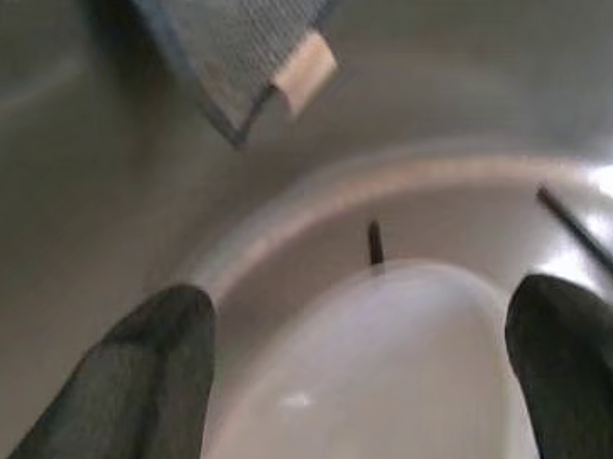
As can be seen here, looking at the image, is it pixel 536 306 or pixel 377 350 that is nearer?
pixel 536 306

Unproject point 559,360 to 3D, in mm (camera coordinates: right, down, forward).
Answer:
(32, 16, 85)

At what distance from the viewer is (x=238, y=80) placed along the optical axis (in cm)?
20.4

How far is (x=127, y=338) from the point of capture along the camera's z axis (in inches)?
3.06

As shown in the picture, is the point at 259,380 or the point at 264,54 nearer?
the point at 264,54

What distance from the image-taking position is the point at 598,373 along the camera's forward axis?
0.073 m

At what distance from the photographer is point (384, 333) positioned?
12.32 inches

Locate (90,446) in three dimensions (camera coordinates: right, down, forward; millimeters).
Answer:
(-20, 20, 62)

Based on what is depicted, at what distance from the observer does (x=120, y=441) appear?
0.063 meters

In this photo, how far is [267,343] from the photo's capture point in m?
0.315

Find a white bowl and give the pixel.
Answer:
(355, 449)

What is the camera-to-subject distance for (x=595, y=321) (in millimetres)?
81

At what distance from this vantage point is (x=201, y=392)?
9.4 cm

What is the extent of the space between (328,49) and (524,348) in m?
0.161

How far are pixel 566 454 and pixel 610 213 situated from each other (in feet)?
0.879

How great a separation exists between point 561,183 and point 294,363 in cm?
15.5
